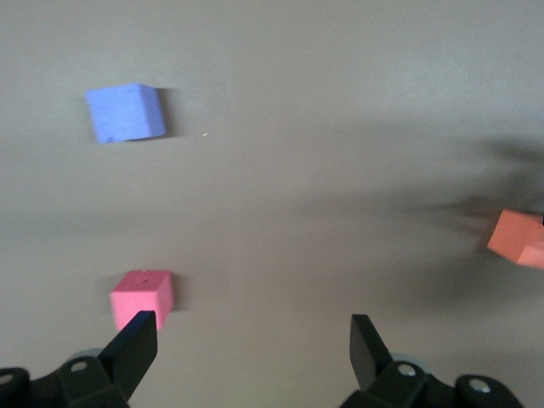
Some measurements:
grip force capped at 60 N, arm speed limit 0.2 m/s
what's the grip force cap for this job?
60 N
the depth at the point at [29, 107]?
The point at [29, 107] is at a depth of 16.4 inches.
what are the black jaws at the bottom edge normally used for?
They're for grasping and holding objects.
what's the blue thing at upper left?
a blue cube-like block
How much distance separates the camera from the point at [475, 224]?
The image puts the point at [475, 224] at a depth of 18.8 inches.
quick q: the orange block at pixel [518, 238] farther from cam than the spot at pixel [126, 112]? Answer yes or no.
Yes
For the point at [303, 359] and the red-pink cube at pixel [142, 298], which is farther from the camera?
Of the point at [303, 359] and the red-pink cube at pixel [142, 298], the more distant from the viewpoint is the point at [303, 359].
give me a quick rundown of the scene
Plain grey surface with three small blocks spread out: blue at upper left, pink at lower left and orange-red at the right edge. Two black gripper fingers come in from the bottom. There's a dark blurry shadow near the orange-red one.
